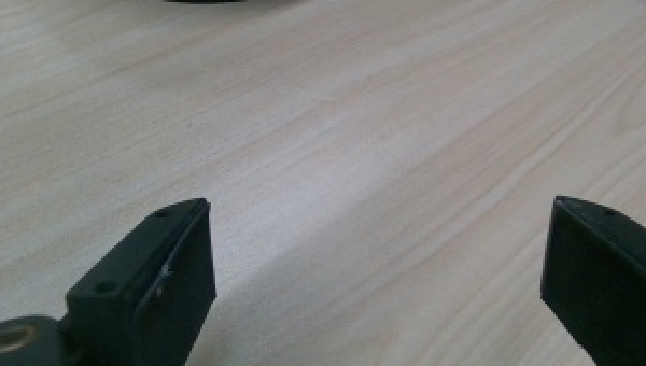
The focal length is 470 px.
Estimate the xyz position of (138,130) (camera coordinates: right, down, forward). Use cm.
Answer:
(-5.9, -1.7, 15.1)

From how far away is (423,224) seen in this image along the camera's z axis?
0.512 ft

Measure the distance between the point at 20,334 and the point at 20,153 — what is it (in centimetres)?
9.4

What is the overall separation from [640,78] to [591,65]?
27 millimetres

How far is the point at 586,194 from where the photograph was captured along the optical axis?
177mm

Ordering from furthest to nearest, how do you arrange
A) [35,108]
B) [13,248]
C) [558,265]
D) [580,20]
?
[580,20] → [35,108] → [13,248] → [558,265]

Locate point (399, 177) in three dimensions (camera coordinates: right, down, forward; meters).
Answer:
(0.027, -0.002, 0.163)

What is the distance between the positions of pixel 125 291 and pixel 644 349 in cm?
7.8

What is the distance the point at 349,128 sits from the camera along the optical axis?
0.17 m

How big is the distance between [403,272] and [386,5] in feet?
0.39

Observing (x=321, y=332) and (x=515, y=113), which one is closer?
(x=321, y=332)

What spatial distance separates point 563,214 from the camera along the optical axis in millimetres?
89

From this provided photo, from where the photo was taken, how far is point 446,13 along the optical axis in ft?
0.68

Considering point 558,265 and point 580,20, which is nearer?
point 558,265

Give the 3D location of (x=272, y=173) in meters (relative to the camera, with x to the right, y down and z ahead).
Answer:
(-0.016, -0.003, 0.154)

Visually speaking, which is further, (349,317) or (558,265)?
(349,317)

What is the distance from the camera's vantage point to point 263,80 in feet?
0.56

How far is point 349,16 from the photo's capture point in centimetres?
19.5

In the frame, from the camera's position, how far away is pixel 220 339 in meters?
0.13

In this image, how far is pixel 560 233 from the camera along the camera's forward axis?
91mm

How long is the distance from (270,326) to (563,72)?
170 millimetres

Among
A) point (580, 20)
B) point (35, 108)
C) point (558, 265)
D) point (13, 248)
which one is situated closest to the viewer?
point (558, 265)

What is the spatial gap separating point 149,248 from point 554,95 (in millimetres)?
183
